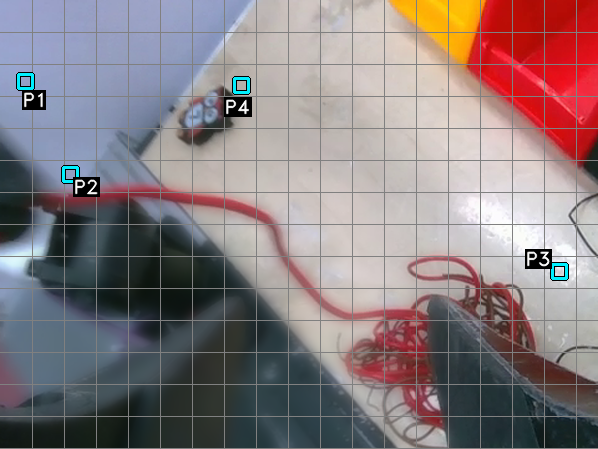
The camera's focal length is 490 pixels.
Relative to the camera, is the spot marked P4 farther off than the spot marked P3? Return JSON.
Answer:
{"result": true}
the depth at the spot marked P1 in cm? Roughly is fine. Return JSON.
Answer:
{"result_cm": 58}
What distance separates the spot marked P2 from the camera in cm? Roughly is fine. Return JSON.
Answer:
{"result_cm": 67}
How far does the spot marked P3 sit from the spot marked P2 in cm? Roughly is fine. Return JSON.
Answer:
{"result_cm": 60}
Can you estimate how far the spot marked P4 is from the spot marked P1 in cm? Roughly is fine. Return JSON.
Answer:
{"result_cm": 25}
